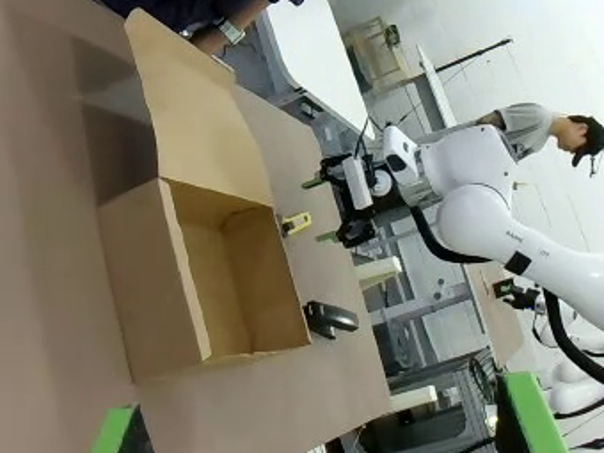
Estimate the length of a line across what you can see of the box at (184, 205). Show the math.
Actual span: about 41.1 cm
Edge pixels: (139, 12), (221, 361)
Span in the image = sqrt((221 - 139)^2 + (361 - 12)^2) = 359 px
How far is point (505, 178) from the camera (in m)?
0.920
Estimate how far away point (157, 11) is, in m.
0.848
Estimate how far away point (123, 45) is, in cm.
78.0
